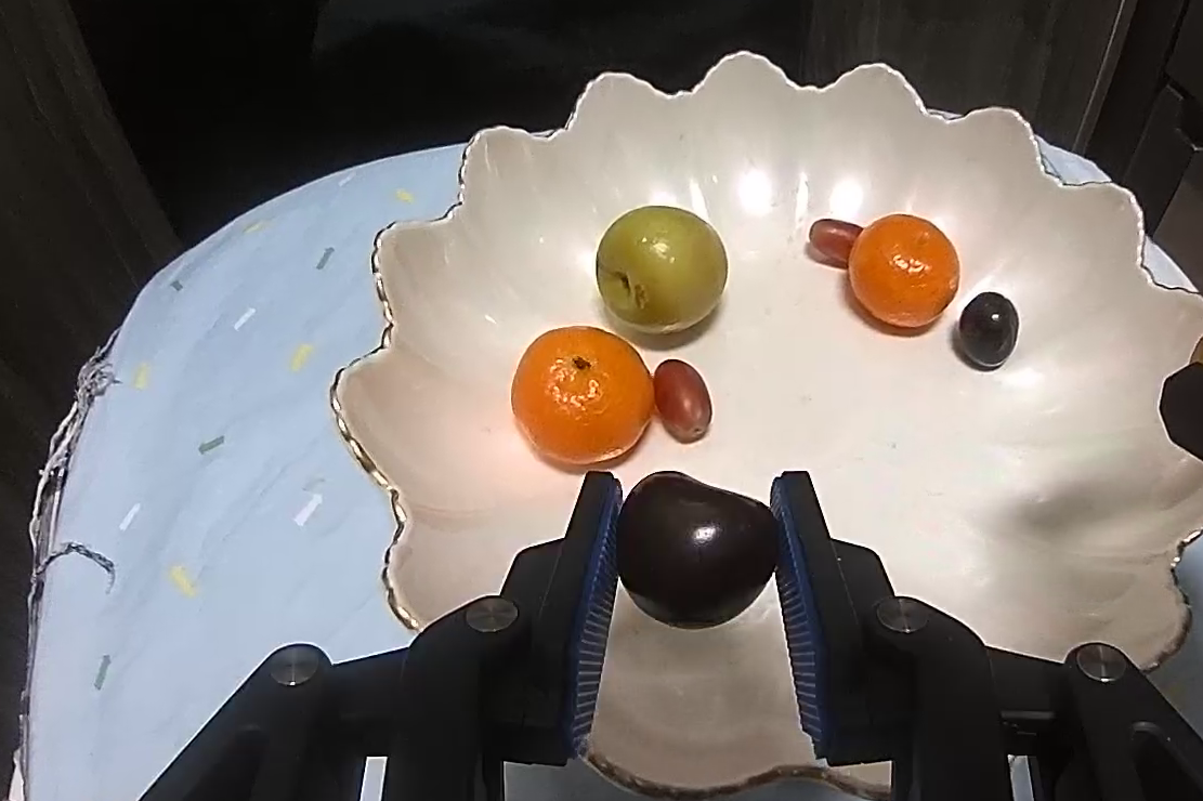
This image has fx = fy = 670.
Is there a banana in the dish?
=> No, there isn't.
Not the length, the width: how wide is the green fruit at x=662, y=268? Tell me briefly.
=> That'd be about 4.8 centimetres.
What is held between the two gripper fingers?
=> It is a shiny, very dark purple or brown round fruit.
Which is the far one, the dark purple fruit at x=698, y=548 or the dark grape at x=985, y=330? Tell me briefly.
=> The dark grape, it's more distant.
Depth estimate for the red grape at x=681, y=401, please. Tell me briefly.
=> Roughly 22.0 centimetres from the viewpoint.
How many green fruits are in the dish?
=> One
